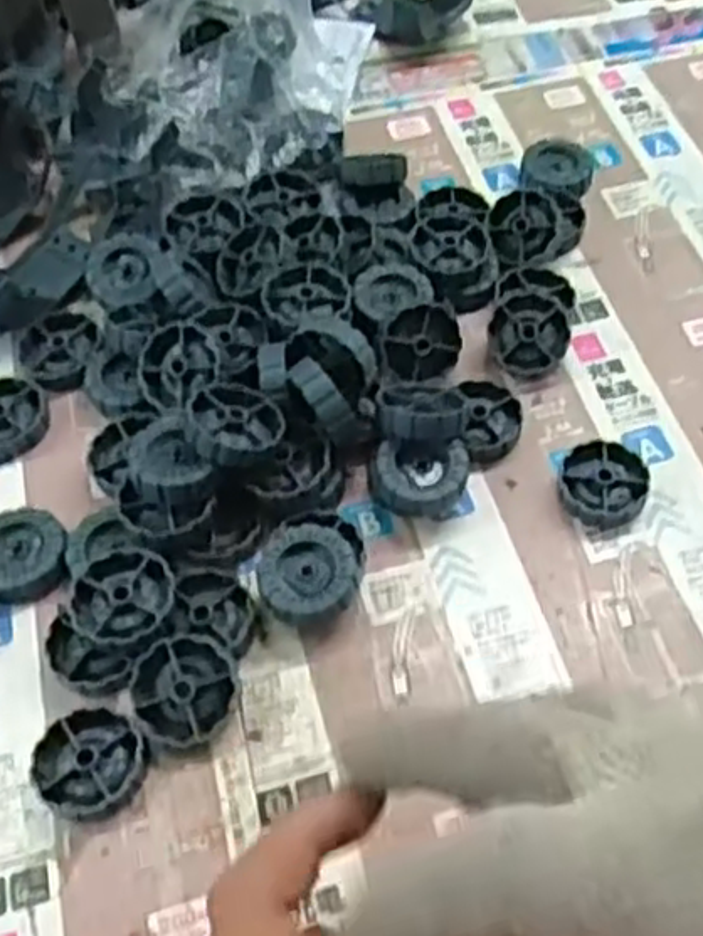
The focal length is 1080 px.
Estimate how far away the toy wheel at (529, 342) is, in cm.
50.8
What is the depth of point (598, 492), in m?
0.462
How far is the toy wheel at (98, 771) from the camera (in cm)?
39.1
